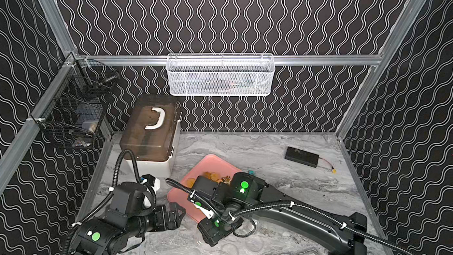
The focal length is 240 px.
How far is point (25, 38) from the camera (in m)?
0.71
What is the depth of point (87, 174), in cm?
108.1
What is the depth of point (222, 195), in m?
0.52
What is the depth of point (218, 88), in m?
0.92
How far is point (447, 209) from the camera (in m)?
0.68
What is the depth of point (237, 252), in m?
0.86
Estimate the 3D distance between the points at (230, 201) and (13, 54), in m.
0.71
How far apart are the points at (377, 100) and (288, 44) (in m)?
0.44
